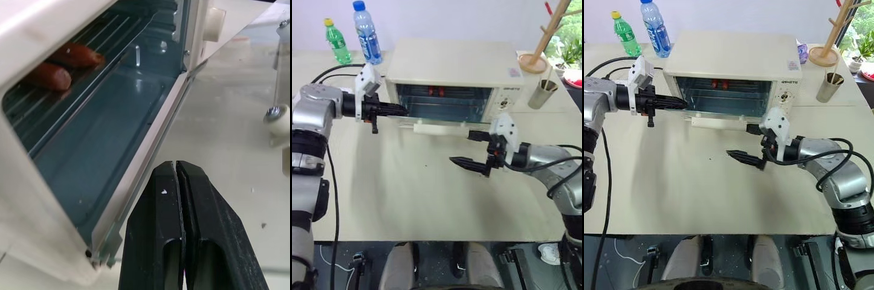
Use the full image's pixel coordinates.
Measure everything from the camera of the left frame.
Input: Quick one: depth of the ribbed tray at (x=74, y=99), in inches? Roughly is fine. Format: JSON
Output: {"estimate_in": 7}
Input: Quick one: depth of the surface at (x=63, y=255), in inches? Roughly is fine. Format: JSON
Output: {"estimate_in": 5}
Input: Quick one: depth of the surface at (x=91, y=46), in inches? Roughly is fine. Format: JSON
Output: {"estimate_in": 8}
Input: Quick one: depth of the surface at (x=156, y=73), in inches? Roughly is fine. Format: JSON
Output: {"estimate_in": 12}
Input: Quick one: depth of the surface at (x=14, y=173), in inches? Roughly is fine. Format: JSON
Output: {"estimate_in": 3}
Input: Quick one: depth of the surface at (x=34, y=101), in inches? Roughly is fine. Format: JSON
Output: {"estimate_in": 7}
